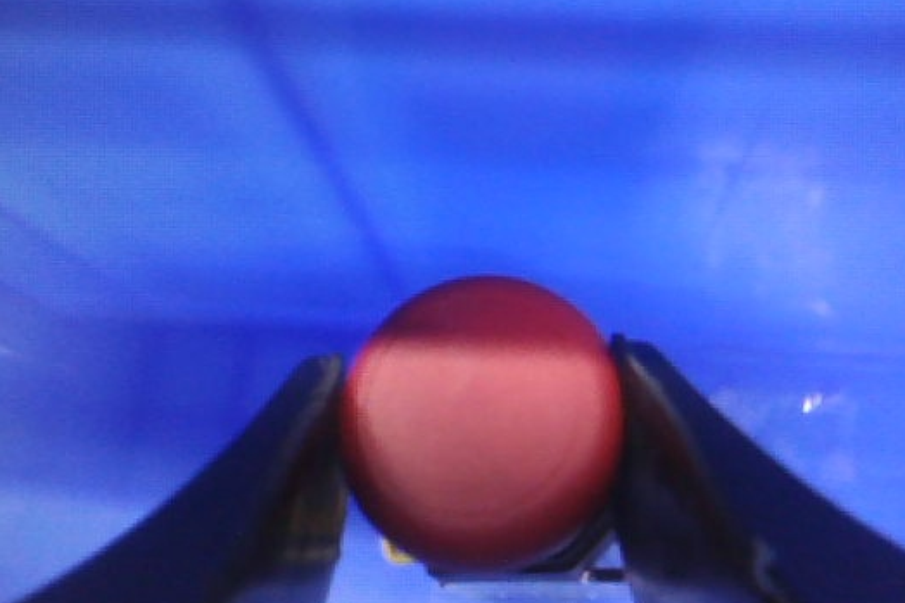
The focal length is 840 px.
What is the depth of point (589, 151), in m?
0.10
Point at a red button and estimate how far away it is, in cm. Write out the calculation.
Pixel: (484, 417)
Edge pixels: (473, 279), (493, 577)
Size in the image = sqrt((493 - 473)**2 + (577 - 279)**2) = 299 px
True size ~ 3.3 cm
Distance = focal length * true size / size in the image = 840 * 3.3 / 299 = 9.3 cm
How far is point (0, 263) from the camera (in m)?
0.16
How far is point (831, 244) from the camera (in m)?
0.12
